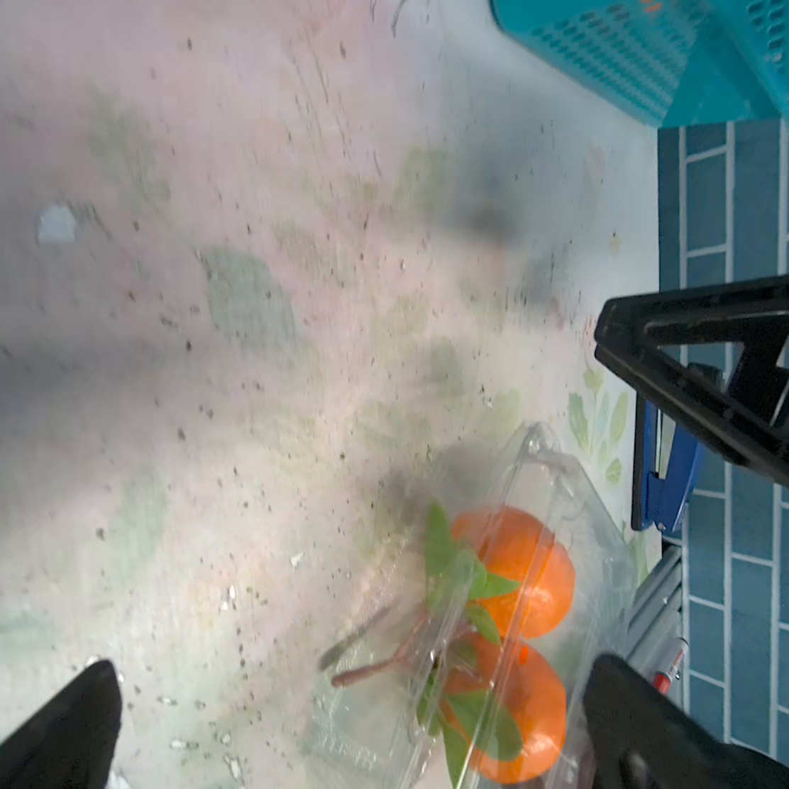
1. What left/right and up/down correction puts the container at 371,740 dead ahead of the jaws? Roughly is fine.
Just 1 cm right and 16 cm down.
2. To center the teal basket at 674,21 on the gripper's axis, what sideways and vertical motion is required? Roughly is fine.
Translate 17 cm right and 14 cm up.
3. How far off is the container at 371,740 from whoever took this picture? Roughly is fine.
About 23 cm.
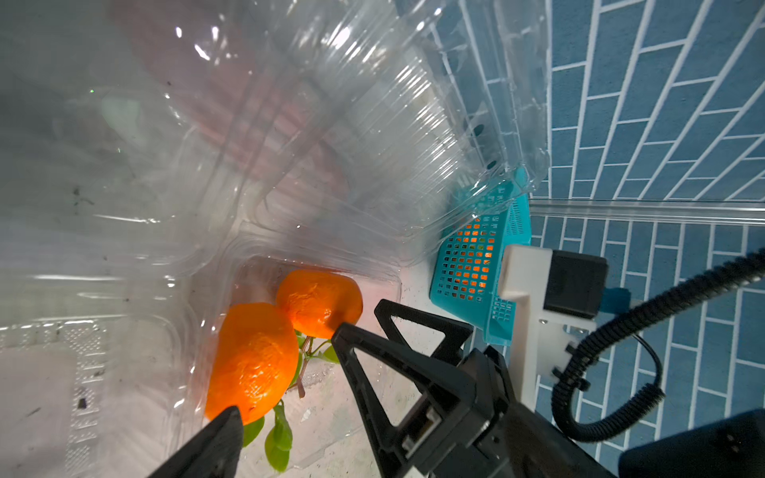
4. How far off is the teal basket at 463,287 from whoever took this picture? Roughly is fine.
About 41 cm.
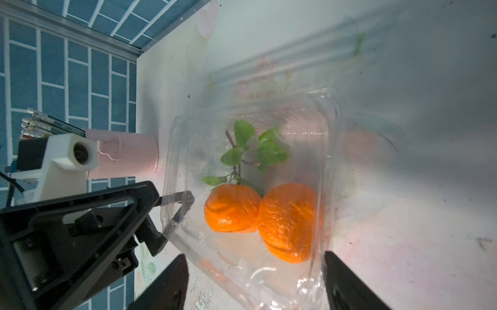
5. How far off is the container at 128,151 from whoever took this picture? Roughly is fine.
About 34 cm.
